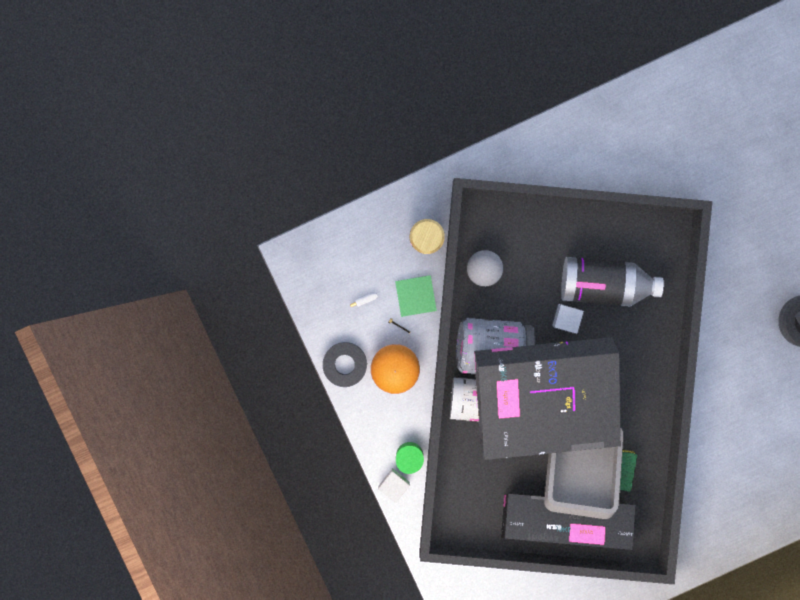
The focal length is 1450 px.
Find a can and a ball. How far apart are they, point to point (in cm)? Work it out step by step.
Can: pixel (426, 236), depth ≈ 218.0 cm
Ball: pixel (485, 268), depth ≈ 225.7 cm
Offset across the image ≈ 10.4 cm
Depth offset = 225.7 − 218.0 = 7.7 cm
Straight-line distance = √(offset across the image² + depth offset²) = √(10.4² + 7.7²) = 12.9 cm
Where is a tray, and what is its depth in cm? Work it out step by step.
Position in the image: (584, 482)
Edge pixels: (547, 469), (620, 474)
Size in the image = √((620 − 547)² + (474 − 469)²) = 73 px
Actual size ≈ 11.5 cm
Depth = focal length × actual size ÷ size in the image = 1450 × 11.5 ÷ 73 = 228.4 cm
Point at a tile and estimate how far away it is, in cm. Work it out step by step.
Position in the image: (415, 296)
Edge pixels: (412, 278), (418, 313)
Size in the image = √((418 − 412)² + (313 − 278)²) = 36 px
Actual size ≈ 5.7 cm
Depth = focal length × actual size ÷ size in the image = 1450 × 5.7 ÷ 36 = 229.6 cm
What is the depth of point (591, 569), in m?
2.260
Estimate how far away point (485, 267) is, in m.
2.257
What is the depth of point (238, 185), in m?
3.128
